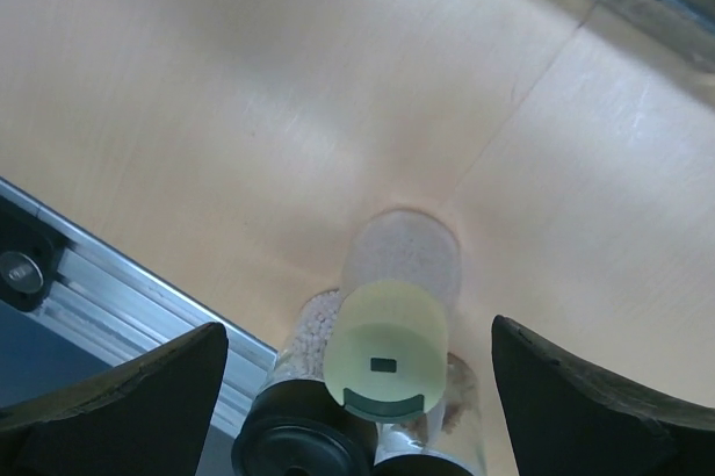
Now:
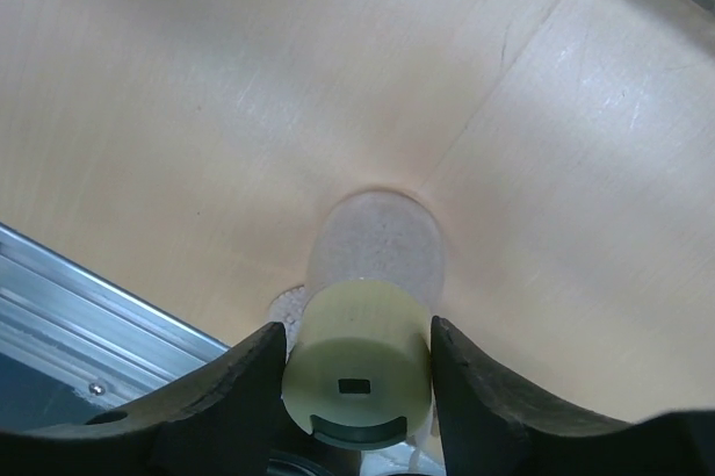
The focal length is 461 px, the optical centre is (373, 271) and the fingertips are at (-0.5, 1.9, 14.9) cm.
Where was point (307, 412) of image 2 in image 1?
[341, 385]
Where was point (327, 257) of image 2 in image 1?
[360, 264]
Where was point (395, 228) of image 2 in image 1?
[419, 242]
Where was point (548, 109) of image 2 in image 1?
[554, 140]
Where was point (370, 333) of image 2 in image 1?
[401, 321]
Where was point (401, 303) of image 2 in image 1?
[426, 301]
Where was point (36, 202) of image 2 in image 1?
[109, 209]
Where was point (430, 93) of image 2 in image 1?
[450, 126]
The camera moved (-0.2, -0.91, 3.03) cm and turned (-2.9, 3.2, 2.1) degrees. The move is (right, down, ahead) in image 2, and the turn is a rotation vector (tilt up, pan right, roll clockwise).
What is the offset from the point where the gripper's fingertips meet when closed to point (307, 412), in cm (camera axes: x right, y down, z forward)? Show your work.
In image 1: (341, 385)
Lens distortion: small
Without the rotation = (341, 385) rotated by (2.9, -3.2, -2.1) degrees = (319, 363)
Disparity in y = 363 - 412 = -49 px
Pixels from centre = 363 - 271 = 92 px
Depth = (focal length * move down - pixels from centre * move ahead) / disparity = (461 * (-0.91) - 92 * 3.03) / (-49) = (-419.51 - 278.76) / (-49) = -698.27 / (-49) = 14.3 cm
Right of the camera = (x - centre x) * depth / focal length = (307 - 373) * 14.3 / 461 = -2.0 cm
Down from the camera = (y - centre y) * depth / focal length = (412 - 271) * 14.3 / 461 = 4.4 cm
Offset = (right, down, depth) - fingertips = (-2.0, 4.4, 14.3) - (-0.5, 1.9, 14.9) = (-1.5, 2.5, -0.6) cm
Between the fingers? maybe
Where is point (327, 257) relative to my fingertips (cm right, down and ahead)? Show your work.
In image 1: (360, 264)
Lens distortion: small
Without the rotation = (360, 264) rotated by (2.9, -3.2, -2.1) degrees = (333, 242)
Disparity in y = 242 - 257 = -15 px
Pixels from centre = 242 - 271 = -29 px
Depth = (focal length * move down - pixels from centre * move ahead) / disparity = (461 * (-0.91) - (-29) * 3.03) / (-15) = (-419.51 - (-87.87)) / (-15) = -331.64 / (-15) = 22.1 cm
Right of the camera = (x - centre x) * depth / focal length = (327 - 373) * 22.1 / 461 = -2.2 cm
Down from the camera = (y - centre y) * depth / focal length = (257 - 271) * 22.1 / 461 = -0.7 cm
Offset = (right, down, depth) - fingertips = (-2.2, -0.7, 22.1) - (-0.5, 1.9, 14.9) = (-1.7, -2.6, 7.2) cm
Between the fingers? no
